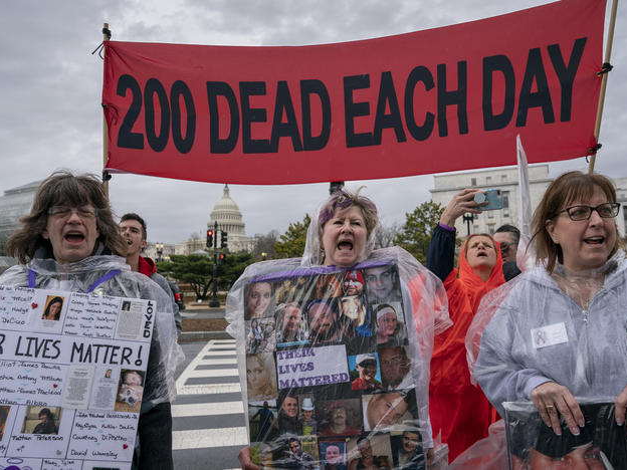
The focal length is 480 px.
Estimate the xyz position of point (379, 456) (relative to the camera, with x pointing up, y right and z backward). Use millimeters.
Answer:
(-798, 237, -1735)

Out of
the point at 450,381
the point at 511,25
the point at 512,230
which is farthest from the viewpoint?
the point at 512,230

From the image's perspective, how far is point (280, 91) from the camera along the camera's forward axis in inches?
141

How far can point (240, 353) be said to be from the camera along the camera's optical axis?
6.48ft

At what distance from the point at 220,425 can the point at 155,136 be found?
333 centimetres

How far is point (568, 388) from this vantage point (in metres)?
1.65

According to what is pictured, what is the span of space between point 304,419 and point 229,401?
4902 mm

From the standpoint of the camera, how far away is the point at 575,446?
61.6 inches

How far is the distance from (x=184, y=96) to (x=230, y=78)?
37 cm

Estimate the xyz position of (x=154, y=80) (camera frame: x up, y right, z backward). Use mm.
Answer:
(1135, -1171, -3561)

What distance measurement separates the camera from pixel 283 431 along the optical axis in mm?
1778

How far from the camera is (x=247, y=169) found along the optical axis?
3513mm

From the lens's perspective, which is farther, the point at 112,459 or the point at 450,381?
the point at 450,381

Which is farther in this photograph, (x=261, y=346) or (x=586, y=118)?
(x=586, y=118)

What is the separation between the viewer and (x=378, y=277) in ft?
6.47

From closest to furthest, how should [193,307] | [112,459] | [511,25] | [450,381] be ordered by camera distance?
[112,459] → [450,381] → [511,25] → [193,307]

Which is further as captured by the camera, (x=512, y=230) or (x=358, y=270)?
(x=512, y=230)

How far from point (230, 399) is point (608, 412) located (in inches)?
218

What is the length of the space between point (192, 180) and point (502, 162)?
214 cm

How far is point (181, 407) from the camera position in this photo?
19.8 ft

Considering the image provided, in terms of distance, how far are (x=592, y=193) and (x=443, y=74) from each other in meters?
1.86

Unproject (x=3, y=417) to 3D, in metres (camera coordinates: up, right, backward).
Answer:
(-0.64, -1.08, -1.69)

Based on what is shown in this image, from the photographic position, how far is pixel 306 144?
3495 mm
